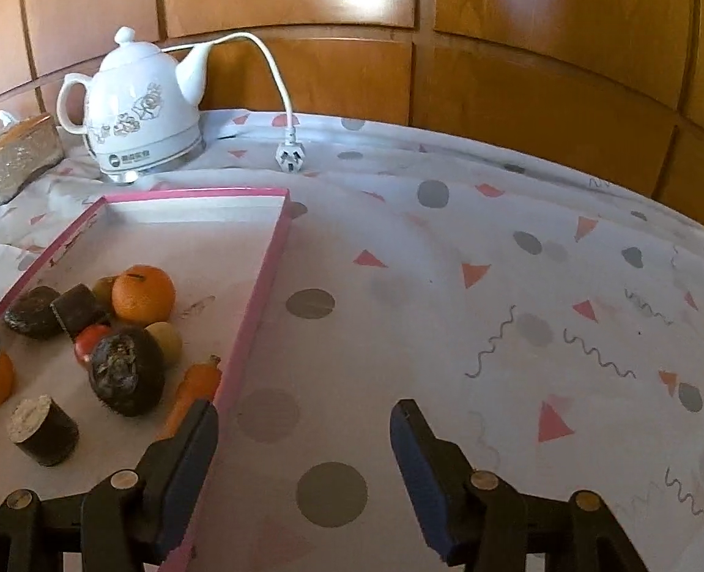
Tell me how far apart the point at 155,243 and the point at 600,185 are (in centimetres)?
53.3

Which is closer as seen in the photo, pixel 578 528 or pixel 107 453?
pixel 578 528

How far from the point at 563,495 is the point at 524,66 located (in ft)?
1.51

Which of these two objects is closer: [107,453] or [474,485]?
[474,485]

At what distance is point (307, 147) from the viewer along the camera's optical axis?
0.45 meters

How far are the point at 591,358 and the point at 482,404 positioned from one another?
0.11m

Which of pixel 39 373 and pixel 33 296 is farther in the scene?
pixel 33 296

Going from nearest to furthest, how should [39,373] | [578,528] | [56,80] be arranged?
1. [578,528]
2. [39,373]
3. [56,80]

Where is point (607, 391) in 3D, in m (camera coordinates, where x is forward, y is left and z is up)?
(0.201, -0.173, -0.066)

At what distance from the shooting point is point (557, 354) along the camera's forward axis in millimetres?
224

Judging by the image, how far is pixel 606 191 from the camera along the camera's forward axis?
420 mm

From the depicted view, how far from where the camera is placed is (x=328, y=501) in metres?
0.14

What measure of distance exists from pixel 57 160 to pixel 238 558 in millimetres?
683

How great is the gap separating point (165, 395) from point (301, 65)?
45.3cm

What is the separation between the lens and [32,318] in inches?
6.77

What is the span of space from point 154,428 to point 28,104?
2.873 ft

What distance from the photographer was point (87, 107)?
344 mm

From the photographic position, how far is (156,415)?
162mm

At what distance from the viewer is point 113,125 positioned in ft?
1.13

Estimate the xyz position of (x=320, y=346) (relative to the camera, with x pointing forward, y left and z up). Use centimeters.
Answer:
(21.1, 1.7, -3.4)

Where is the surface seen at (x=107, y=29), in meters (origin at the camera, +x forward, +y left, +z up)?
(0.428, 0.395, 0.453)

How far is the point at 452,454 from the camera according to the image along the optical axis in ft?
0.28

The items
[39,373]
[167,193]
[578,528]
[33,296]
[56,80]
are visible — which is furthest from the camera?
[56,80]
